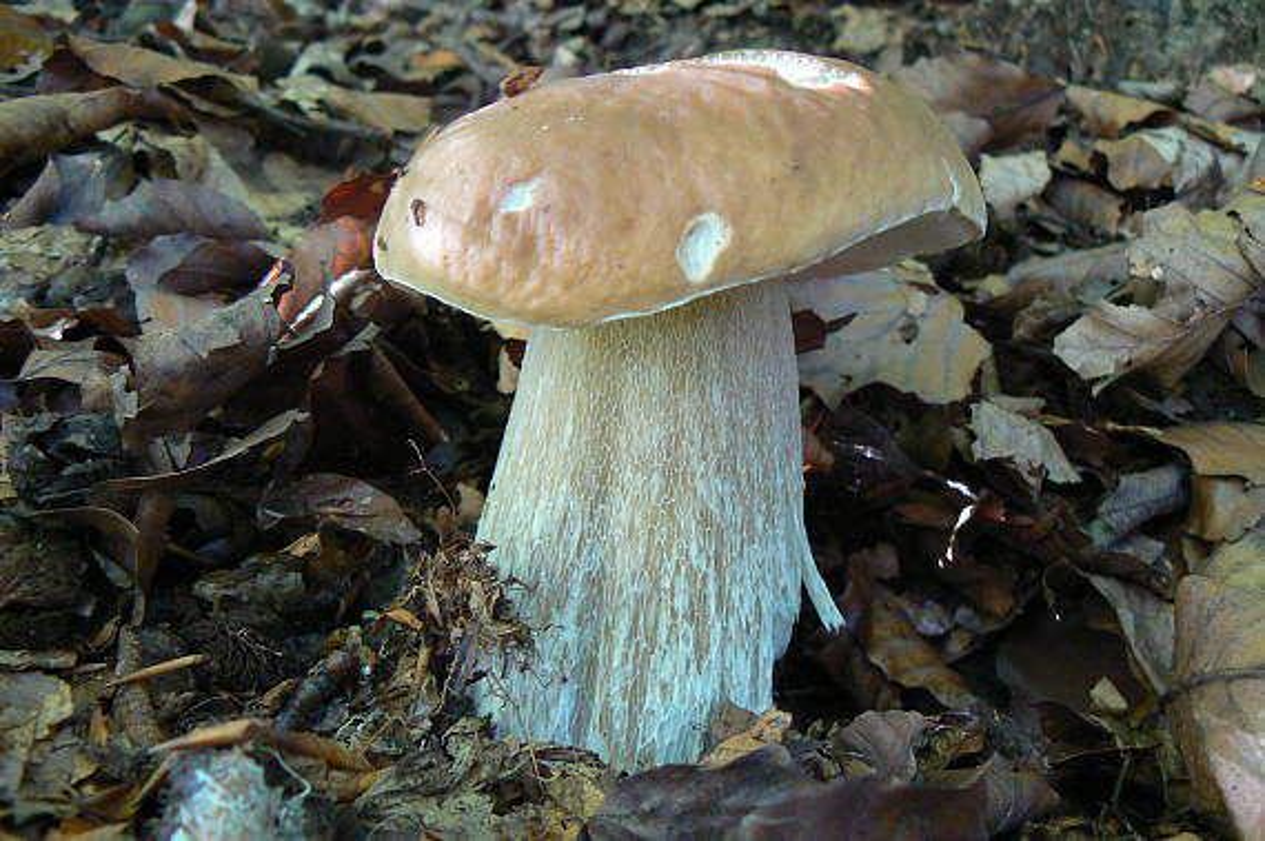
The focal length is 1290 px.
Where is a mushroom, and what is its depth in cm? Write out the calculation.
Pixel: (662, 358)
Edge pixels: (595, 751), (715, 58)
Size in pixels = sqrt((715 - 595)^2 + (751 - 58)^2) = 703 px
Actual size ≈ 14.1 cm
Depth = focal length * actual size / size in pixels = 1290 * 14.1 / 703 = 25.9 cm
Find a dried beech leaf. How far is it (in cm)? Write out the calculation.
Pixel: (888, 338)
Edge pixels: (791, 305), (984, 358)
Size in pixels = sqrt((984 - 791)^2 + (358 - 305)^2) = 200 px
Actual size ≈ 5.6 cm
Depth = focal length * actual size / size in pixels = 1290 * 5.6 / 200 = 36.1 cm
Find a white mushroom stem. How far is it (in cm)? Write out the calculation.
Pixel: (651, 527)
Edge pixels: (611, 762), (700, 300)
Size in pixels = sqrt((700 - 611)^2 + (762 - 300)^2) = 470 px
Actual size ≈ 9.7 cm
Depth = focal length * actual size / size in pixels = 1290 * 9.7 / 470 = 26.6 cm
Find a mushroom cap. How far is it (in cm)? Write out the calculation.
Pixel: (673, 189)
Edge pixels: (380, 225), (962, 154)
Size in pixels = sqrt((962 - 380)^2 + (225 - 154)^2) = 586 px
Actual size ≈ 10.2 cm
Depth = focal length * actual size / size in pixels = 1290 * 10.2 / 586 = 22.5 cm
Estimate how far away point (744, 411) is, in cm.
27.0
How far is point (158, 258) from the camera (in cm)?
33.5
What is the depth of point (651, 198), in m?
0.22
